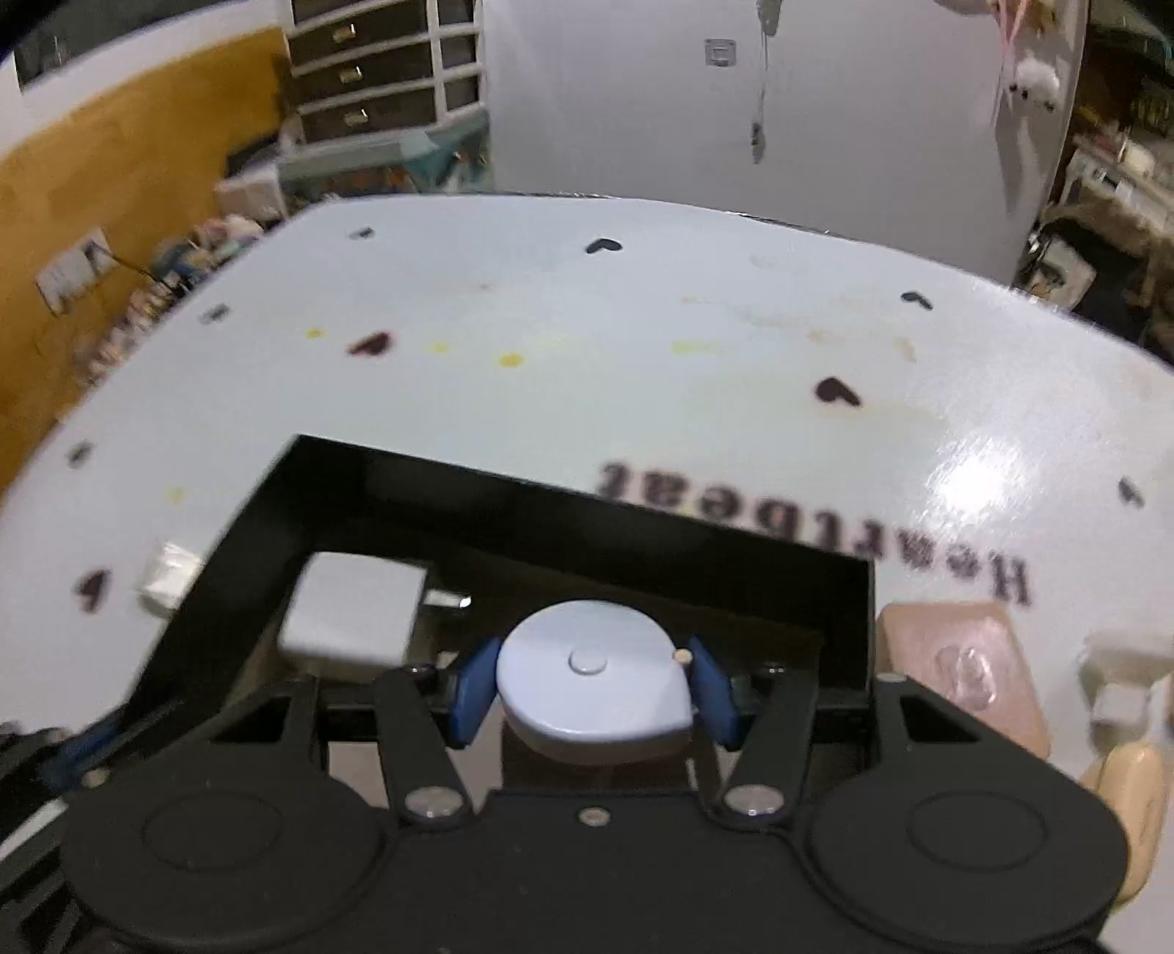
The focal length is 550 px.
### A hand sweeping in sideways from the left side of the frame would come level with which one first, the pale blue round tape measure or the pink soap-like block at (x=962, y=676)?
The pale blue round tape measure

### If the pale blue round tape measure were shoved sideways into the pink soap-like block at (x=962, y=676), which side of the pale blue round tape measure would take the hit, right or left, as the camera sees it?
Right

